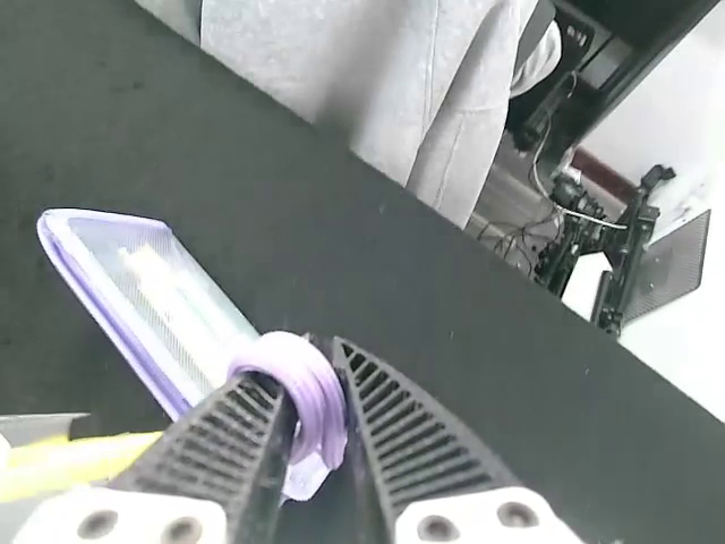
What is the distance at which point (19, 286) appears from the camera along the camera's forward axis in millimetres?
351

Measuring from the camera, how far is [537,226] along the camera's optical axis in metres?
1.619

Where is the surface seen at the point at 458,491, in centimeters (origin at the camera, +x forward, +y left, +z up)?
(8.4, -1.4, -3.6)

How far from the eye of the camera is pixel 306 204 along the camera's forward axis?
46.0 centimetres

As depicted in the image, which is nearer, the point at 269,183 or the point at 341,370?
the point at 341,370

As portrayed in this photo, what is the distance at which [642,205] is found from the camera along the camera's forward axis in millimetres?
1466

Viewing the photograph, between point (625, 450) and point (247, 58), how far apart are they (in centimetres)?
50.8

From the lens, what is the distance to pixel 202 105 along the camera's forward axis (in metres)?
0.484

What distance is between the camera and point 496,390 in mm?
421

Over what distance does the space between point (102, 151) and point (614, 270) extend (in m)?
1.230

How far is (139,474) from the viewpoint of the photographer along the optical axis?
0.279 feet

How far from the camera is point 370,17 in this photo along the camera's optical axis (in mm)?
456

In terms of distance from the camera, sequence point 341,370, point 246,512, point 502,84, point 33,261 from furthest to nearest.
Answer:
point 502,84 → point 33,261 → point 341,370 → point 246,512

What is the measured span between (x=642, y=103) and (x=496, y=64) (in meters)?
1.209

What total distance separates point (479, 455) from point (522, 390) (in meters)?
0.360

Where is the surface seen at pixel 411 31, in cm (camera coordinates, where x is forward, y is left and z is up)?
(45.9, -3.6, 21.6)

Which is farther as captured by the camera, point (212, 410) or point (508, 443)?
point (508, 443)

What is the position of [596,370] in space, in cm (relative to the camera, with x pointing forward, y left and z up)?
(46.1, -20.2, -8.8)

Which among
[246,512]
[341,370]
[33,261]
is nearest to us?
[246,512]

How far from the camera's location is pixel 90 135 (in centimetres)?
43.4

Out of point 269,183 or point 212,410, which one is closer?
point 212,410

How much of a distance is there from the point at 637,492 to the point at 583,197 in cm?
131.2

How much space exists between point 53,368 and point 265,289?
15.0 cm
